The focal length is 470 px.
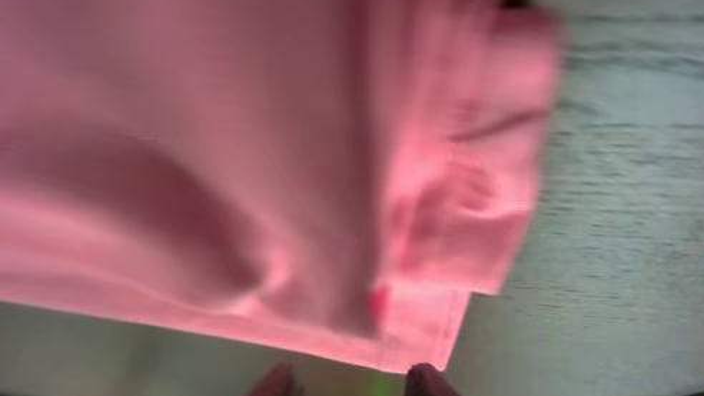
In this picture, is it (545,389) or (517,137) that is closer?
(517,137)

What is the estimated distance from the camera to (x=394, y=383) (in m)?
0.22

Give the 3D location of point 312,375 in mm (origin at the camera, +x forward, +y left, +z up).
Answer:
(230, 20, -89)

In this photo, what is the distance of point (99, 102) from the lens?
10.6 cm

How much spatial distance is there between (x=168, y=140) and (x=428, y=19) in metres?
0.07

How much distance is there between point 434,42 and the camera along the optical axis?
0.09 metres

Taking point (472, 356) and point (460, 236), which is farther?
point (472, 356)

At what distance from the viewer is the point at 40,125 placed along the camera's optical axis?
11.3 cm

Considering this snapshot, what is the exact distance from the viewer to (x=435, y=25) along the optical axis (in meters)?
0.08

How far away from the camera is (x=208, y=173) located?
114 mm

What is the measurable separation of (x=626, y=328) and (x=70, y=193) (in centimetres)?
17.5

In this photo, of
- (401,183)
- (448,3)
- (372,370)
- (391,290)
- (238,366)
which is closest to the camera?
(448,3)

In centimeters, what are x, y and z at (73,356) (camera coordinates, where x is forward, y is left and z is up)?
(27.3, 16.7, -9.5)

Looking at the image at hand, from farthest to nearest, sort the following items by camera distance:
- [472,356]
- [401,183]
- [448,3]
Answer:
[472,356] → [401,183] → [448,3]

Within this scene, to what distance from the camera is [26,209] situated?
0.13m

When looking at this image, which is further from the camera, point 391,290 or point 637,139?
point 391,290

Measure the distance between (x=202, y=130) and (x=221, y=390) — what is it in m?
0.22

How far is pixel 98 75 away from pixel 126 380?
25.7cm

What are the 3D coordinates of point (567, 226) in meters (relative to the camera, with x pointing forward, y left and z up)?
(0.120, -0.056, -0.008)

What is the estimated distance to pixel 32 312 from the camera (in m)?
0.23

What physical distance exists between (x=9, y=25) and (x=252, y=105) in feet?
0.17

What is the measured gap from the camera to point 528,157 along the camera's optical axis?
0.10m
